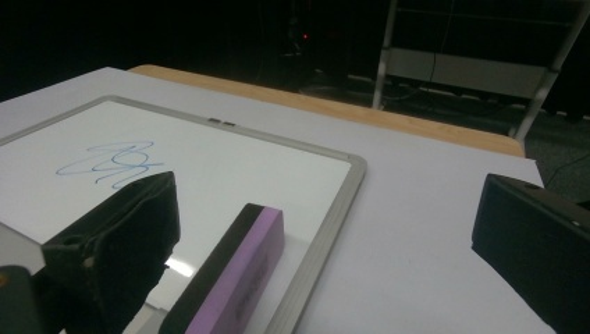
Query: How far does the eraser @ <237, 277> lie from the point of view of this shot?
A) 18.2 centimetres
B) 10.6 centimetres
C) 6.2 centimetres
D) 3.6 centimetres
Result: A) 18.2 centimetres
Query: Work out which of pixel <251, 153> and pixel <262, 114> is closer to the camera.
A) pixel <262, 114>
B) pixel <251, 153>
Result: B) pixel <251, 153>
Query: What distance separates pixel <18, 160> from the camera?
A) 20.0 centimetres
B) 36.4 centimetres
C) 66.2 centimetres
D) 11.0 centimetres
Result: B) 36.4 centimetres
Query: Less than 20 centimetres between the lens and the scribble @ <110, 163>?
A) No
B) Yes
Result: A) No
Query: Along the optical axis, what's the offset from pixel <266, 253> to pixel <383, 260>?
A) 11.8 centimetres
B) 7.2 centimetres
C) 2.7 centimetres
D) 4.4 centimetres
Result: D) 4.4 centimetres
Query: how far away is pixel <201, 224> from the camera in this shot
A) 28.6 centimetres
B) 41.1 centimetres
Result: A) 28.6 centimetres
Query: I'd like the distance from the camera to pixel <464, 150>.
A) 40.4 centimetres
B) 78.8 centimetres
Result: A) 40.4 centimetres
